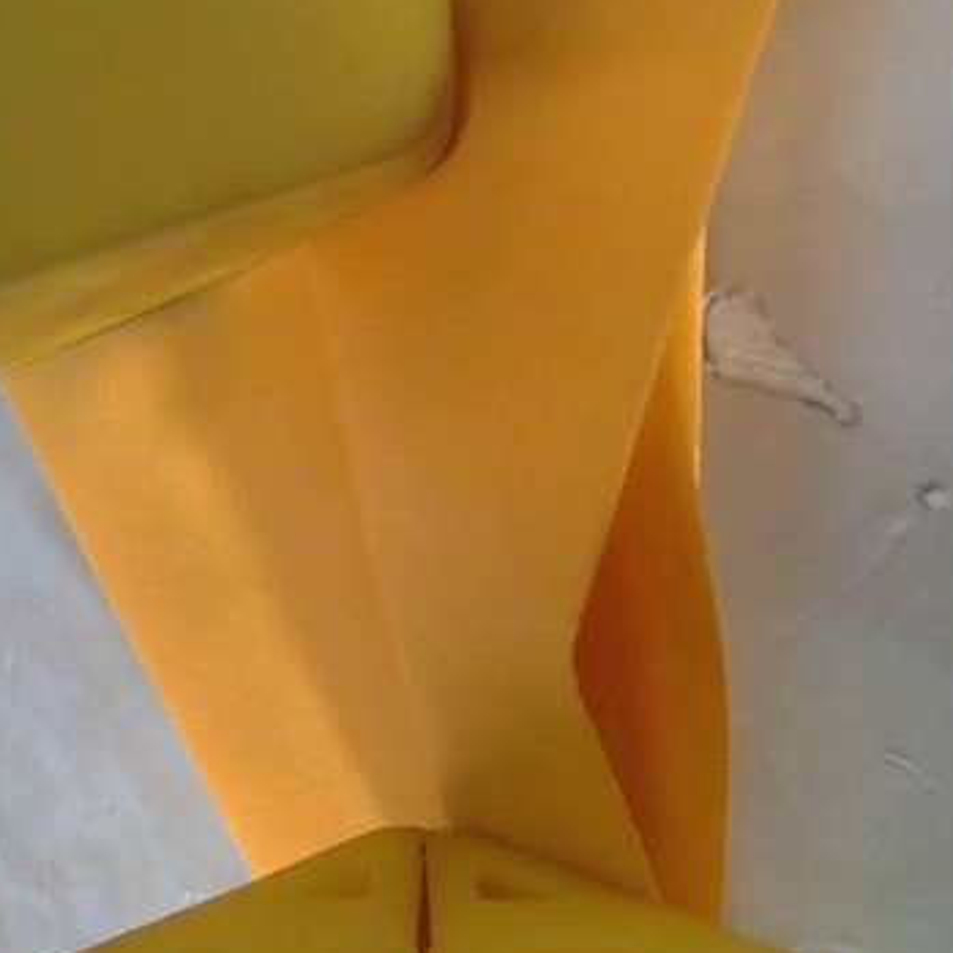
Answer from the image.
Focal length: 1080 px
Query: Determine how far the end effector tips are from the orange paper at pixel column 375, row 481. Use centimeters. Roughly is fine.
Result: 4
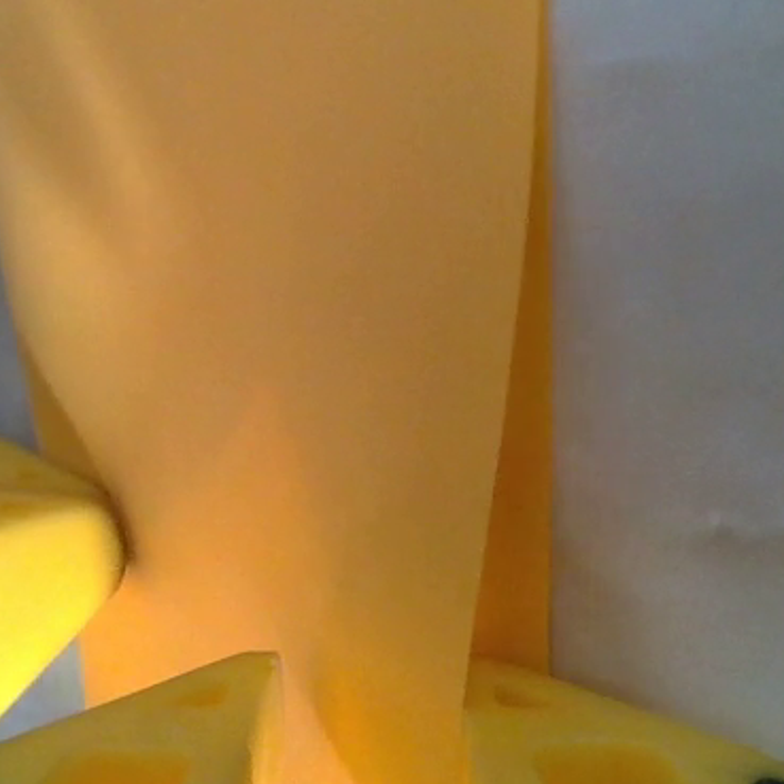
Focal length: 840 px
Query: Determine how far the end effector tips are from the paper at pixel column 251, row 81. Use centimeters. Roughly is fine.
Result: 7
